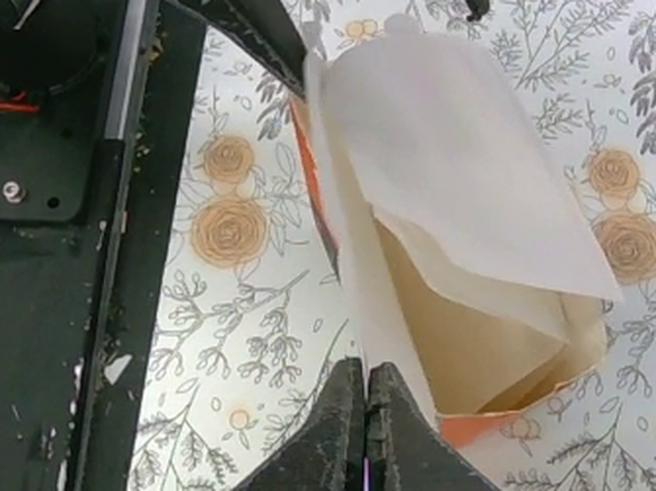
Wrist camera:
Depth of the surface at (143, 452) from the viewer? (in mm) Relative to the camera, the surface at (143, 452) sits at a depth of 361 mm.
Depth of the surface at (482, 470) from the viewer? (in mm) Relative to the camera, the surface at (482, 470) sits at a depth of 346 mm.
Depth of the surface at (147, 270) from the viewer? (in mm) Relative to the camera, the surface at (147, 270) sits at a depth of 400 mm.
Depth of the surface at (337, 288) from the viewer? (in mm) Relative to the camera, the surface at (337, 288) sits at a depth of 382 mm.
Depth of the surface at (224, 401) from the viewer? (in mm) Relative to the camera, the surface at (224, 401) sits at a depth of 366 mm.
